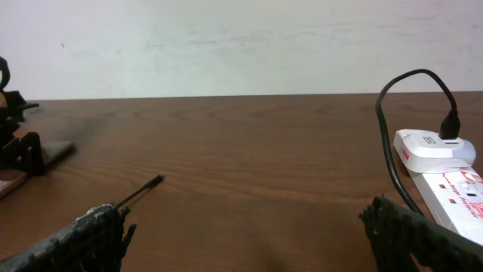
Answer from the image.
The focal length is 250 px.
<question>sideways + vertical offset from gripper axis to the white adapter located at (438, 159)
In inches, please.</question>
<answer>9.3 inches right / 3.0 inches down</answer>
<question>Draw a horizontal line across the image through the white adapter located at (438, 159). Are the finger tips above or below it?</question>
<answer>below</answer>
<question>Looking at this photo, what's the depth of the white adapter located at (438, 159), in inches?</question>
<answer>around 11.4 inches</answer>
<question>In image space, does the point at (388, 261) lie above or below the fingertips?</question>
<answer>below</answer>
